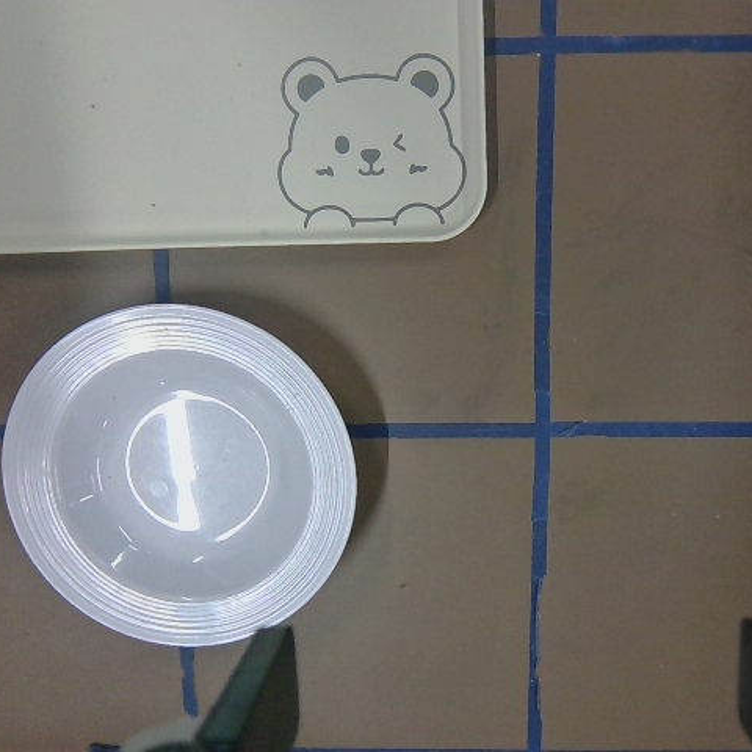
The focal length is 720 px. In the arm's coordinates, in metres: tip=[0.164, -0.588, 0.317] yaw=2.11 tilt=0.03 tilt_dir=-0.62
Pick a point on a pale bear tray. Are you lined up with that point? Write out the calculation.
Pale bear tray: pixel (133, 124)
Spot straight below the gripper: (492, 413)
Error right in the picture ≈ -0.218 m
Error up in the picture ≈ 0.186 m
Picture right, in the arm's axes = (cos(yaw), sin(yaw)) = (cos(2.11), sin(2.11)) = (-0.513, 0.858)
Picture up, in the arm's axes = (-sin(yaw), cos(yaw)) = (-0.858, -0.513)
Move = error right × picture right + error up × picture up = -0.218 × (-0.513, 0.858) + 0.186 × (-0.858, -0.513) = (-0.048, -0.282) m
Goal = tip + move = (0.164, -0.588) + (-0.048, -0.282) = (0.116, -0.870) m
Distance to move = √((-0.048)² + (-0.282)²) = 0.286 m
Lined up (within 0.02 m)? 0.286 ≥ 0.02, so no
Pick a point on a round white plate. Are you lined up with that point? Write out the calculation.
Round white plate: pixel (179, 461)
Spot straight below the gripper: (492, 413)
Error right in the picture ≈ -0.208 m
Error up in the picture ≈ -0.028 m
Picture right, in the arm's axes = (cos(yaw), sin(yaw)) = (cos(2.11), sin(2.11)) = (-0.513, 0.858)
Picture up, in the arm's axes = (-sin(yaw), cos(yaw)) = (-0.858, -0.513)
Move = error right × picture right + error up × picture up = -0.208 × (-0.513, 0.858) + (-0.028) × (-0.858, -0.513) = (0.131, -0.164) m
Goal = tip + move = (0.164, -0.588) + (0.131, -0.164) = (0.295, -0.752) m
Distance to move = √(0.131² + (-0.164)²) = 0.210 m
Lined up (within 0.02 m)? 0.210 ≥ 0.02, so no
